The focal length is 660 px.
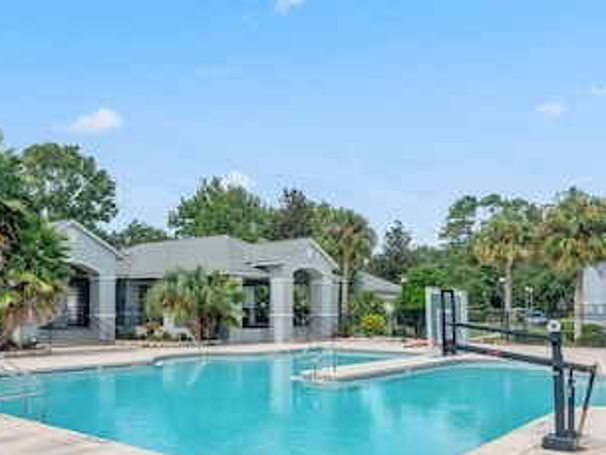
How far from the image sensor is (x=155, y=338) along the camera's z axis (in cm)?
2556

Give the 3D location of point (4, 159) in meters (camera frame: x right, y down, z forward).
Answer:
(-8.97, -2.00, 19.50)

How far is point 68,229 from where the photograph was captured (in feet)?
79.9

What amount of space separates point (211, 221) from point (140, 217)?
7.29 m

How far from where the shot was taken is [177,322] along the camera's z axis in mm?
26805

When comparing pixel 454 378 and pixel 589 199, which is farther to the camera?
pixel 589 199

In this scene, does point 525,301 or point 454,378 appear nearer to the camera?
point 454,378

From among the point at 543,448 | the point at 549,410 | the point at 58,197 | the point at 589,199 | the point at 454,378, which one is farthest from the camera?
the point at 58,197

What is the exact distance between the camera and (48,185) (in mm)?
46205

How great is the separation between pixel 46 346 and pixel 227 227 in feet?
98.3

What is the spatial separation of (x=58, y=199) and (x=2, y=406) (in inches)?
1419

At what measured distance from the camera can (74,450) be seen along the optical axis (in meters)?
6.86

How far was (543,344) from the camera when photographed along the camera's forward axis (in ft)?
86.3

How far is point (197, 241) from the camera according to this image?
30733mm

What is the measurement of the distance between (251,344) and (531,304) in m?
34.2

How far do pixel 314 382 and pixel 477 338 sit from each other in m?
13.2

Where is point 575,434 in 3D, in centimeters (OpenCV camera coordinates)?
(308, 236, 748)

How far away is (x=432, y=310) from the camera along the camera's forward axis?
11307 mm

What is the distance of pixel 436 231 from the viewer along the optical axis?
6541 cm

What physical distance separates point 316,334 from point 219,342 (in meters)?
5.61

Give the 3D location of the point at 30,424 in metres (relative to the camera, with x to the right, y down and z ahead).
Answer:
(-3.64, 2.62, 8.33)

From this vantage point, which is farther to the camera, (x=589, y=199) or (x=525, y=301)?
(x=525, y=301)

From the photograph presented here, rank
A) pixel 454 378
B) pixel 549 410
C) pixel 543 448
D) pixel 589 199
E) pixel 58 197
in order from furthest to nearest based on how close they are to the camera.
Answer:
pixel 58 197
pixel 589 199
pixel 454 378
pixel 549 410
pixel 543 448
